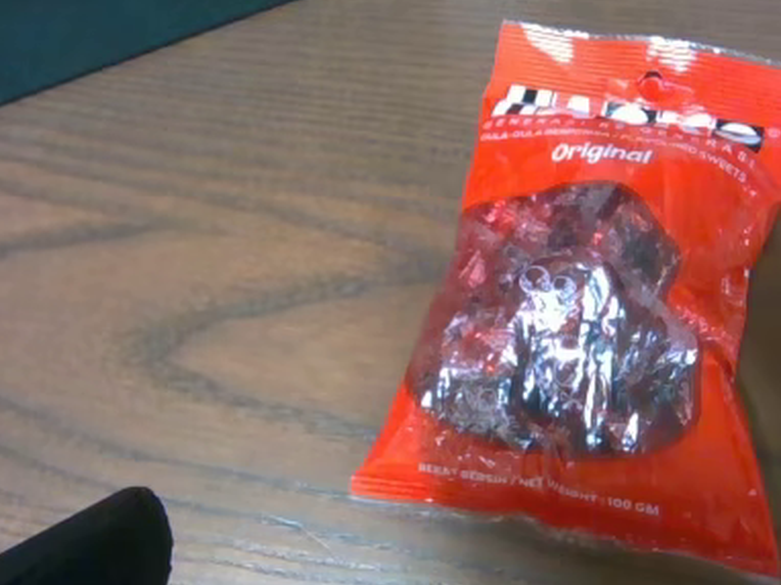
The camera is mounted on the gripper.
how much further does the gripper need to advance to be level with the red foil snack bag near [565, 424]
(in cm) No need to be exact. 7 centimeters.
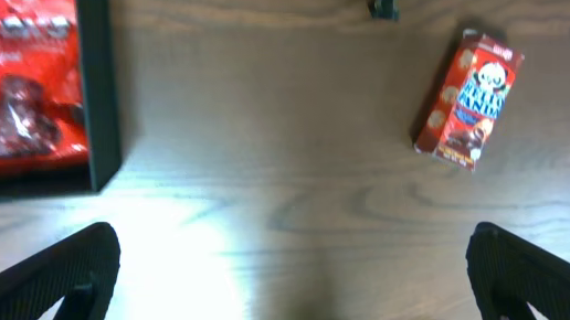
how much further does the gripper need to advance to be level with the red foil snack bag near [11, 29]
(in cm) No need to be exact. 22 centimeters.
